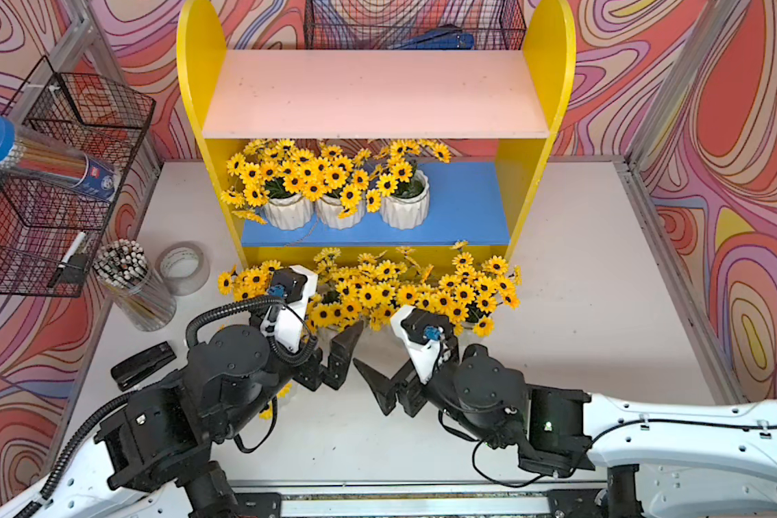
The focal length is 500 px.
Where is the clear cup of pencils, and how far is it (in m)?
(121, 266), 0.815 m
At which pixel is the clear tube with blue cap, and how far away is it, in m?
(99, 177), 0.770 m
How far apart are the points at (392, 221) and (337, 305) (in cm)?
18.3
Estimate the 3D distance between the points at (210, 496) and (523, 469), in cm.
40.1
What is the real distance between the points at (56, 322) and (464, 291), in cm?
71.5
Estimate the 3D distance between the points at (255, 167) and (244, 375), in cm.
40.6
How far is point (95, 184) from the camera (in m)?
0.761
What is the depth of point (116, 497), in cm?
44.1
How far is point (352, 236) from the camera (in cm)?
91.6
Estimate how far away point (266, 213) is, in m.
0.901
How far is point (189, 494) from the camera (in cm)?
64.4
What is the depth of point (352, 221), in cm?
90.9
